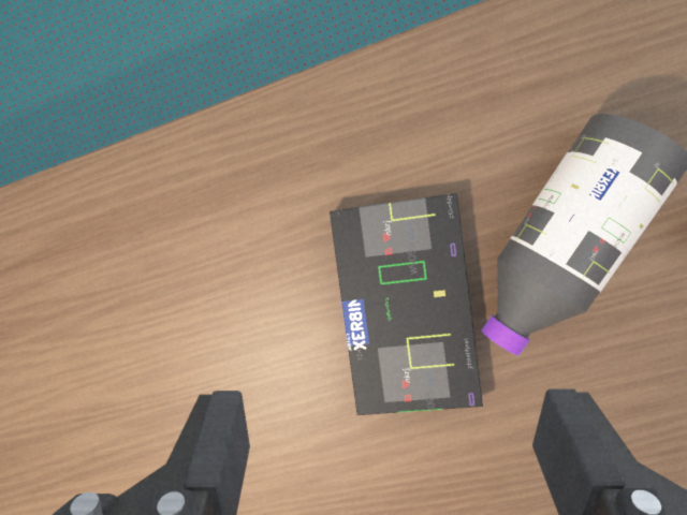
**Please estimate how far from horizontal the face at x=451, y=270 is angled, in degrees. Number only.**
0

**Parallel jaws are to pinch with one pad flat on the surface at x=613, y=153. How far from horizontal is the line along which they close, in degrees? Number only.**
63

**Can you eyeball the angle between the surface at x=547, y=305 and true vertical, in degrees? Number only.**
56

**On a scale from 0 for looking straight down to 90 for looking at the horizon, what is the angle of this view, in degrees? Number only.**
10

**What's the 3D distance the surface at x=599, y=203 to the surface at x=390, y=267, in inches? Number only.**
5.7

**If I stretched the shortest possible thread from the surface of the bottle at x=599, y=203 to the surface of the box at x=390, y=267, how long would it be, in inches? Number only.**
0.3

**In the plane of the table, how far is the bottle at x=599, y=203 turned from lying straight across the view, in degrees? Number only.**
59

